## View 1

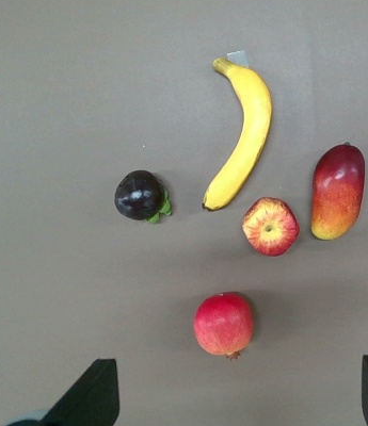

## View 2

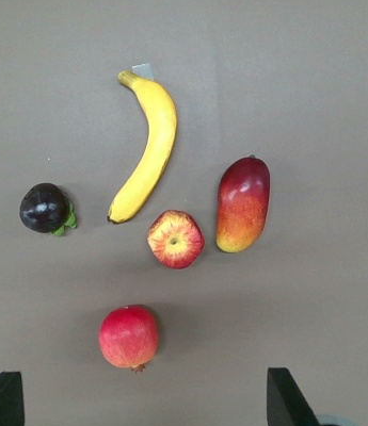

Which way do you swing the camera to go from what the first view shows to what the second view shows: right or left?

right

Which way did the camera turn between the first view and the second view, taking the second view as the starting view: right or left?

left

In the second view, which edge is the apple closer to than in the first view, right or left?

left

